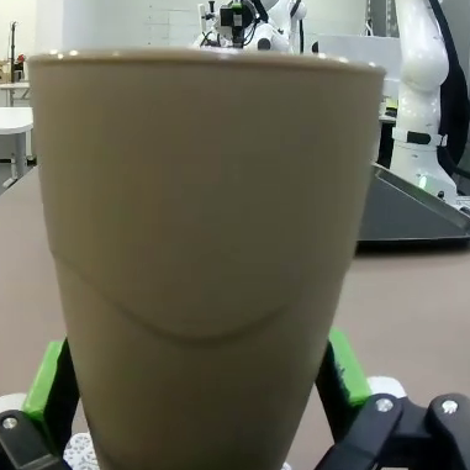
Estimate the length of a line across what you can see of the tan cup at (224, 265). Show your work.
Actual size ≈ 5.6 cm
Endpoints: (56, 265), (347, 265)
Size in the image = 347 - 56 = 291 px
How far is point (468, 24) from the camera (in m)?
3.462
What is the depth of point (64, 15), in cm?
381.6
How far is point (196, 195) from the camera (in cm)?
6.5
